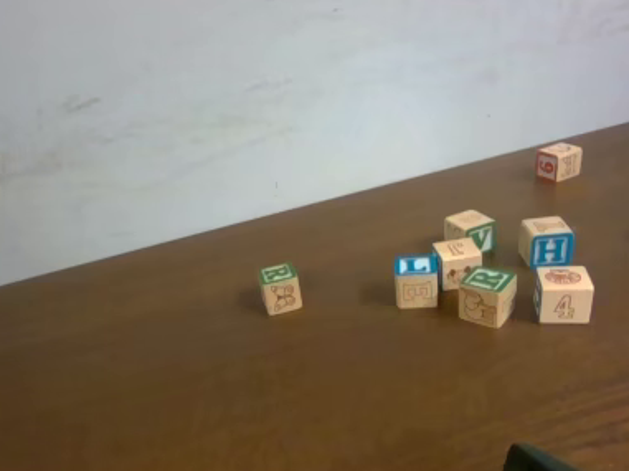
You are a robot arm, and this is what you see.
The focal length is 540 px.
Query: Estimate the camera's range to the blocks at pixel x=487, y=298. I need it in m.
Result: Around 0.37 metres
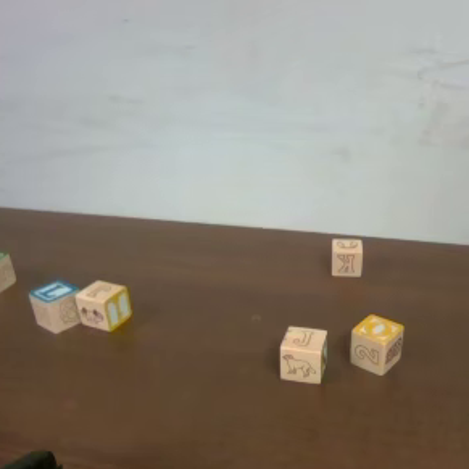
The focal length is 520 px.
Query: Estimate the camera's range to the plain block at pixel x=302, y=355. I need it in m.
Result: Around 0.38 metres
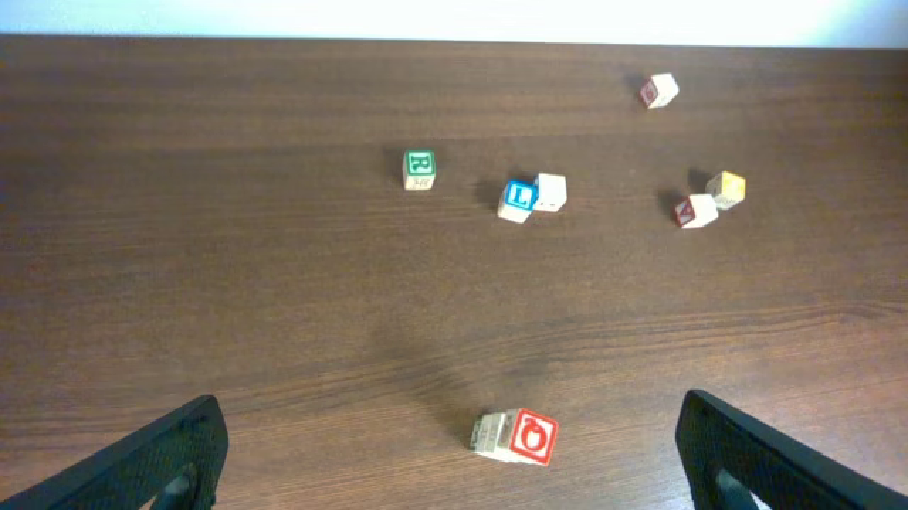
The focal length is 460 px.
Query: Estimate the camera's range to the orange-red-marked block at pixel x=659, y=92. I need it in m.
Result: Around 0.59 metres
